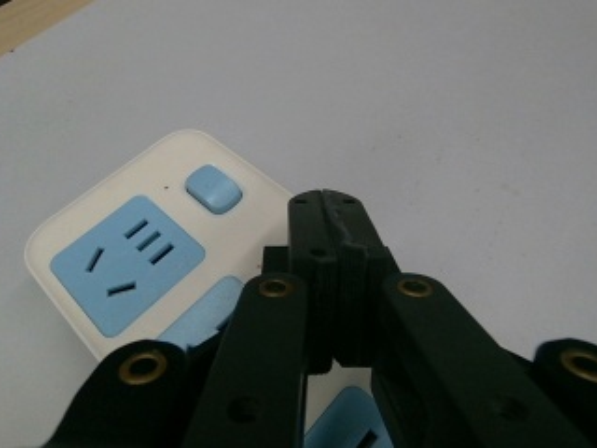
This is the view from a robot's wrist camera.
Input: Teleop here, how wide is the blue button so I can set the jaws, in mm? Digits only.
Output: 12
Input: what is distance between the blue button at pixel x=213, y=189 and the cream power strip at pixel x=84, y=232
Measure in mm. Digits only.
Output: 41
